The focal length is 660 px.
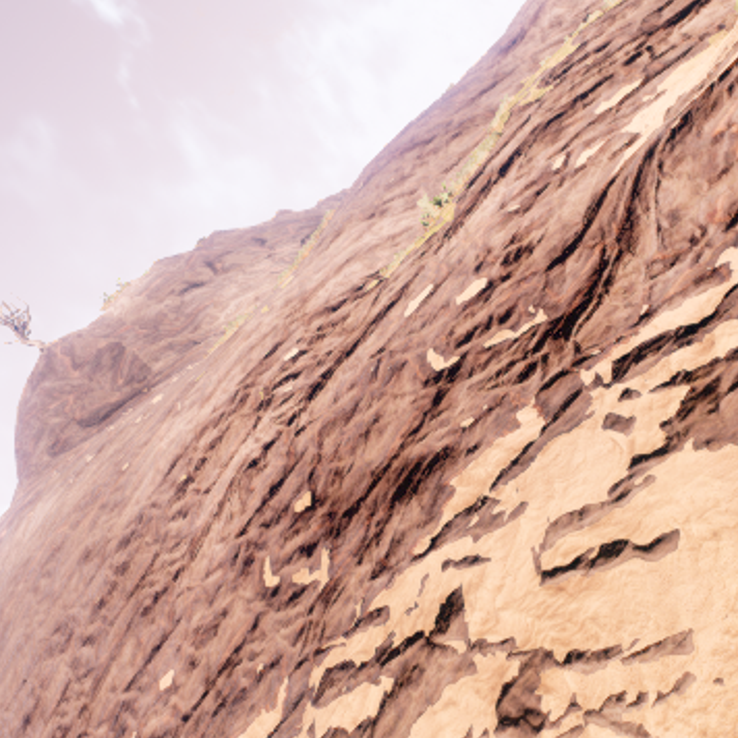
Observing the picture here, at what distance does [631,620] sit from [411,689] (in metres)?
1.59

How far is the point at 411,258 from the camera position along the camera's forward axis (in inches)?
355

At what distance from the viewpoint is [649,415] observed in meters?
3.32

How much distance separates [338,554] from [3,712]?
41.5ft

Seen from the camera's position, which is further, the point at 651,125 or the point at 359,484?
the point at 359,484

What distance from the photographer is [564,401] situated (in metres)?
4.22

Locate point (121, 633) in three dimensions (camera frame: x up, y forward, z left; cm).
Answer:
(-419, 1064, 390)

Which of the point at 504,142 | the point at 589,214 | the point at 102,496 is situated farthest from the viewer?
the point at 102,496

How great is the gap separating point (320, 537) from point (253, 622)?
1209 millimetres

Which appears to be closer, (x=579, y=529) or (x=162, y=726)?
(x=579, y=529)

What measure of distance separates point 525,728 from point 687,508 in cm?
110

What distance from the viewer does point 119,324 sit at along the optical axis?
3336 cm

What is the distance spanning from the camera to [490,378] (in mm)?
5449

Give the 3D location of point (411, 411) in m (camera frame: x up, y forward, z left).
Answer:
(-0.42, 6.41, -0.42)

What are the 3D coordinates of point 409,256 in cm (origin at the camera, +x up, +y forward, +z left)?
(155, 914, -57)

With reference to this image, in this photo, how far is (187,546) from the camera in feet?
32.8

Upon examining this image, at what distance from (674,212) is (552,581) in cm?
269

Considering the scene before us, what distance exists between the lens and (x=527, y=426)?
14.7 feet

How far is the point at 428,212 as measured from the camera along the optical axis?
10015 millimetres

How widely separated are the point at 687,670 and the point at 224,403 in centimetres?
1057

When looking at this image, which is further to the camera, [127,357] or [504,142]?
[127,357]

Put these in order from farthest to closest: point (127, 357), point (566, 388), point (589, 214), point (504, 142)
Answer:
point (127, 357), point (504, 142), point (589, 214), point (566, 388)

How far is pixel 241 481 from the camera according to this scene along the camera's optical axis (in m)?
9.46
